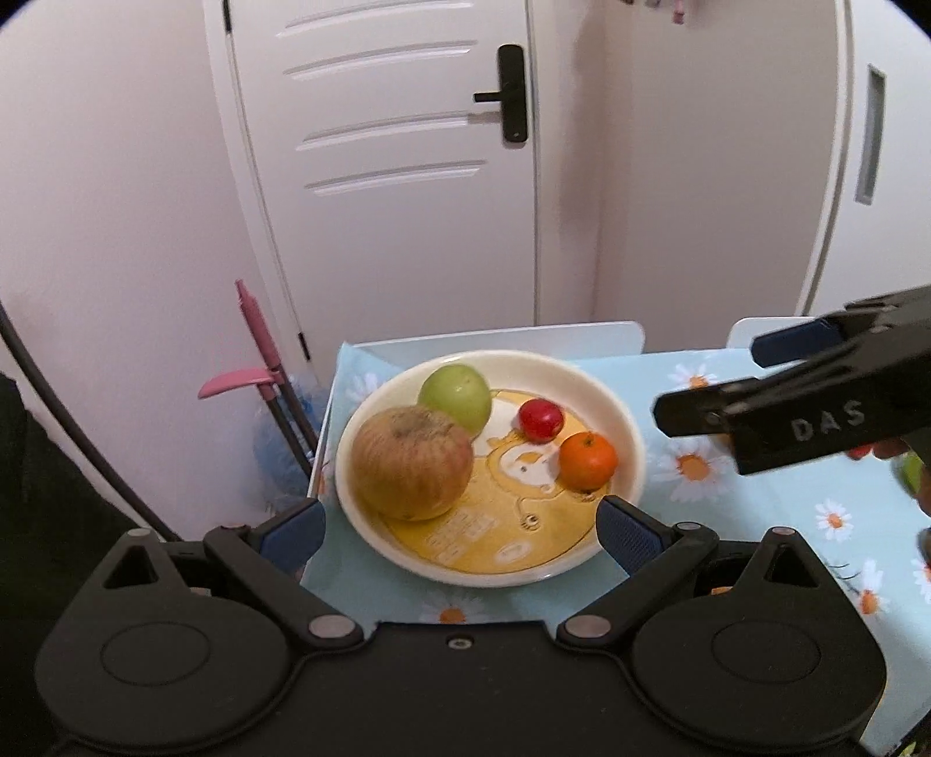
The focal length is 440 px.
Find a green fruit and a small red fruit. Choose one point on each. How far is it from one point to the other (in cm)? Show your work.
Green fruit: at (457, 390), depth: about 28.8 cm
Small red fruit: at (541, 418), depth: about 29.8 cm
Gap in the image plane: about 6.1 cm
Depth gap = 29.8 - 28.8 = 1.0 cm
Straight-line distance = sqrt(gap in the image plane^2 + depth gap^2) = sqrt(6.1^2 + 1.0^2) = 6.2 cm
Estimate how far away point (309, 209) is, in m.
1.065
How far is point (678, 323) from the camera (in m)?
0.806
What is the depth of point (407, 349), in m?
0.367
